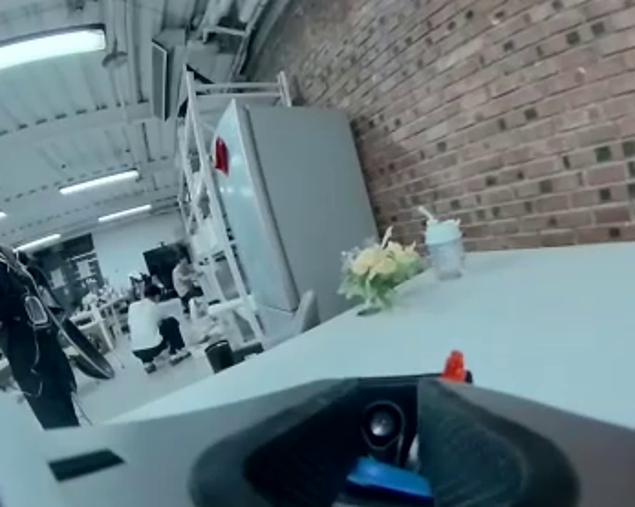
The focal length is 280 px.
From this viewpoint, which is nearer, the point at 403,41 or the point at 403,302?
the point at 403,302

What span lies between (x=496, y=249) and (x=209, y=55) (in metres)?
2.530

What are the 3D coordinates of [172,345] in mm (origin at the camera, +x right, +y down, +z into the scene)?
(-1759, 1081, 3239)

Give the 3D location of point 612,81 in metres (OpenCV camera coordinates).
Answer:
(0.750, -0.468, 0.384)

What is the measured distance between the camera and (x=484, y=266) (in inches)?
26.13

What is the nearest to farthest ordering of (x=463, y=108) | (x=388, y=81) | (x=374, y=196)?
(x=463, y=108), (x=388, y=81), (x=374, y=196)

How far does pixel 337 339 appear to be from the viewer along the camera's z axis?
0.554 m

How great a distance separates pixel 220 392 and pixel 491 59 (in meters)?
1.165

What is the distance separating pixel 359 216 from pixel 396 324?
0.823 meters

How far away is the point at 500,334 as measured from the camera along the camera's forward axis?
35.1 cm

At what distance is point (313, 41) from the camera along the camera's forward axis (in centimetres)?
144.1

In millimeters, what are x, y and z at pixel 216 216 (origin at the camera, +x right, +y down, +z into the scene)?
(-543, -190, 1497)

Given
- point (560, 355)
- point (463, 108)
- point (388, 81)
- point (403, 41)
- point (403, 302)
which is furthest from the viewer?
point (388, 81)

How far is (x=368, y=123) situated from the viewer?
4.122 feet

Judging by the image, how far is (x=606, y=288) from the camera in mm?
311

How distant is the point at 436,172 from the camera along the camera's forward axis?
1008 mm

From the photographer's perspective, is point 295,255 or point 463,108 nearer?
point 463,108

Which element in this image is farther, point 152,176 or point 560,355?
point 152,176

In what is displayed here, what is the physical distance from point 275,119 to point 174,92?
87.37 inches

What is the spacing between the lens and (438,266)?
661 mm

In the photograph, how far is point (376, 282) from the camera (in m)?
0.585

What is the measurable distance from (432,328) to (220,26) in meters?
2.398

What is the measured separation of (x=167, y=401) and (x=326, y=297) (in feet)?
2.505
